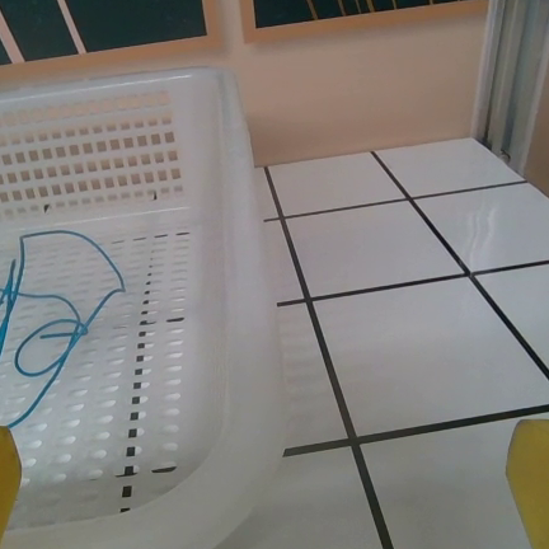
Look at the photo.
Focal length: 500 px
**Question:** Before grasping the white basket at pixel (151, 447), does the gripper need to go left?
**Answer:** Yes.

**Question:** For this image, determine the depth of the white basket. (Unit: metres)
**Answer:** 0.224

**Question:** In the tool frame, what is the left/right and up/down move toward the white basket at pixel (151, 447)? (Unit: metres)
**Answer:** left: 0.047, down: 0.101

